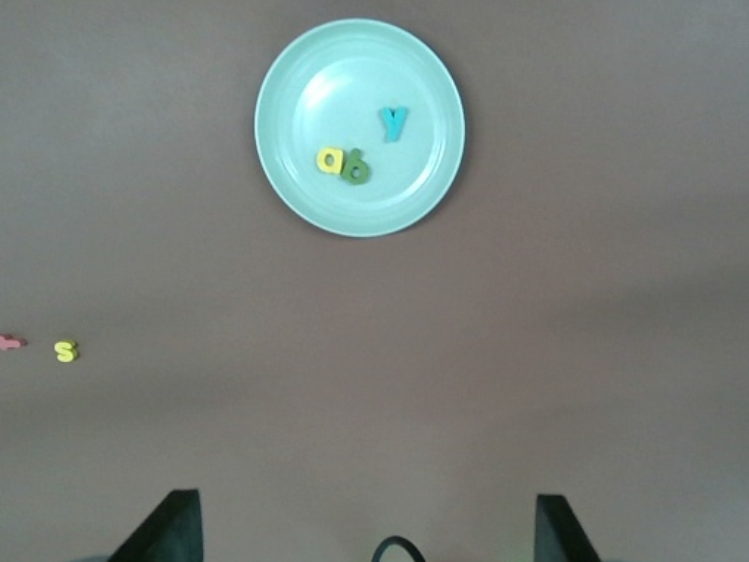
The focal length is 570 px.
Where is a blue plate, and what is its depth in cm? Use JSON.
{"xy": [330, 84], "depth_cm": 54.0}
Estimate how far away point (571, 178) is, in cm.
56.8
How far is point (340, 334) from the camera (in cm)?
62.7
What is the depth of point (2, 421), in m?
0.676
